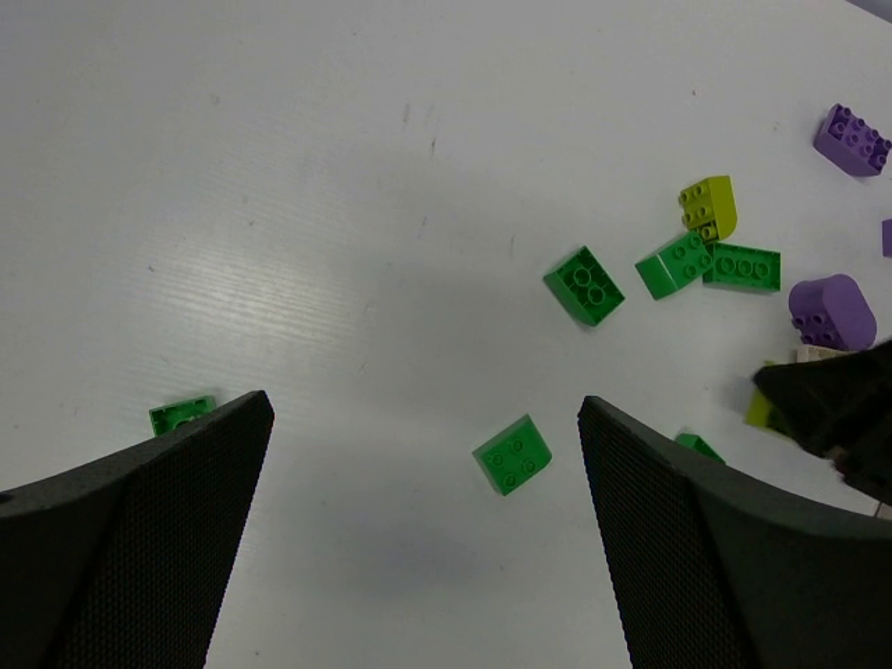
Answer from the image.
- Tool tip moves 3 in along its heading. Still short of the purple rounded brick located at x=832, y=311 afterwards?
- yes
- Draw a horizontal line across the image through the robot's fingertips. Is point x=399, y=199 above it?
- yes
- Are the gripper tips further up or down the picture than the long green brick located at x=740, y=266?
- down
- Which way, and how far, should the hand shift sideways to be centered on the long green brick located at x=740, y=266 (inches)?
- right 9.1 in
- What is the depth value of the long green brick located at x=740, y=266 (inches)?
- 16.3 in
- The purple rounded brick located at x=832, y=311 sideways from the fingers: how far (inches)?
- right 11.8 in
